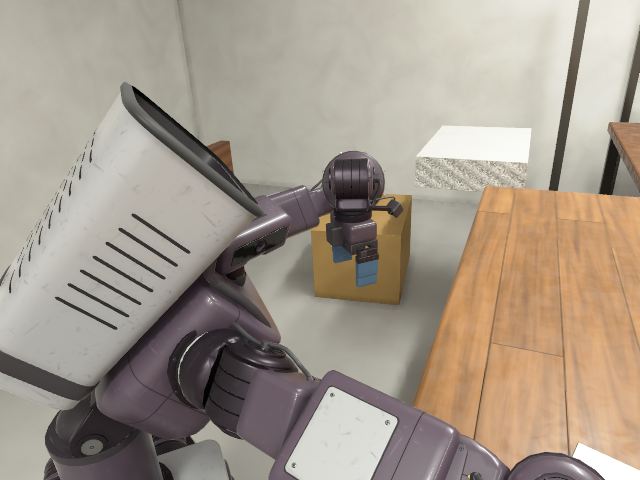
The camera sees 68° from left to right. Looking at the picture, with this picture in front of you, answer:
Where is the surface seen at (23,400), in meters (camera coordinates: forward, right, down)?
(2.058, -1.292, 0.699)

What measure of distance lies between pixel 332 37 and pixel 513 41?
136.7 centimetres

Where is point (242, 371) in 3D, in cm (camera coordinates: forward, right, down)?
(58.9, -9.7, 16.4)

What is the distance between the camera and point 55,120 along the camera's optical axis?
3266 millimetres

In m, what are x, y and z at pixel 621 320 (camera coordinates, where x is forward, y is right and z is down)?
(1.046, 0.668, 0.178)

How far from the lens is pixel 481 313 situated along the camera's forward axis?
1.097 m

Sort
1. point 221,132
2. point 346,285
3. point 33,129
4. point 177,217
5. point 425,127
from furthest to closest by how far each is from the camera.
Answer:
point 221,132 > point 425,127 > point 33,129 > point 346,285 > point 177,217

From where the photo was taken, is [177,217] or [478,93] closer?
[177,217]

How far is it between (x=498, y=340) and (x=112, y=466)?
0.775 meters

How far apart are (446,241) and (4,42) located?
308.8 cm

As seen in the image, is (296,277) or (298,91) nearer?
(296,277)

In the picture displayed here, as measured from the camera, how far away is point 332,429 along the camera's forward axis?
513 millimetres

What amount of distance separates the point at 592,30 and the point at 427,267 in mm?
1922

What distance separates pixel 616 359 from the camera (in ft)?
3.058

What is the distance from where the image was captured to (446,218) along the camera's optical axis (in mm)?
3652

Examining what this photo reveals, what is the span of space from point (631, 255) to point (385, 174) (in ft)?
9.391

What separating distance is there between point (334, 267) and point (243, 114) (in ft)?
7.811

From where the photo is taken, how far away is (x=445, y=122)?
3.719 metres

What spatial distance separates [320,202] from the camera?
1.111 meters

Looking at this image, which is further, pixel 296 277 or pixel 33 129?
pixel 33 129

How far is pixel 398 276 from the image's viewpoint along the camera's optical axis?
2.511 metres

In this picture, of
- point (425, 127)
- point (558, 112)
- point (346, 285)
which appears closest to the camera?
point (346, 285)

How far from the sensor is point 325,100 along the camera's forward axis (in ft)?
13.238
